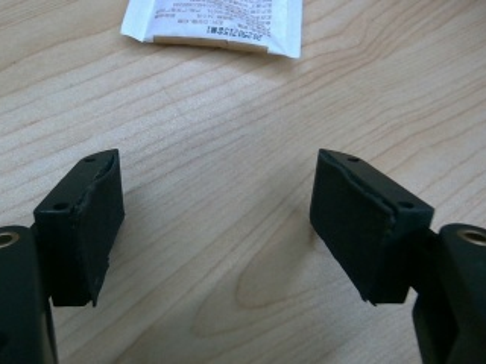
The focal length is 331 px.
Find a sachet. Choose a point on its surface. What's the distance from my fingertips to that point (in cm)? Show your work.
Where the fingertips would meet: pixel (225, 188), depth: about 11.2 cm
Sachet: pixel (216, 26), depth: about 12.4 cm
Ahead = object depth - fingertip depth = 12.4 - 11.2 = 1.2 cm
Right of the fingertips: about -0.2 cm
Down from the fingertips: about -6.1 cm
Straight-line distance = sqrt(ahead^2 + right^2 + down^2) = sqrt(1.2^2 + (-0.2)^2 + (-6.1)^2) = 6.2 cm
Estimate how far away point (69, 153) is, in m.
0.112
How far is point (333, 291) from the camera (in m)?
0.101
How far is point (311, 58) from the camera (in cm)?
13.0
